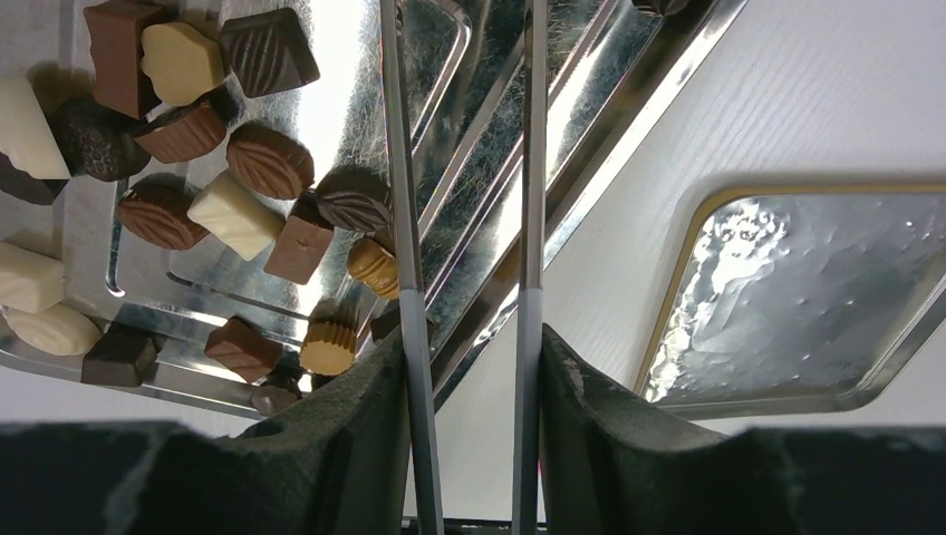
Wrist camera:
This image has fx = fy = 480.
* **the long metal tweezers at (x=428, y=509) offset from gripper (L/R):** left 0.5 in
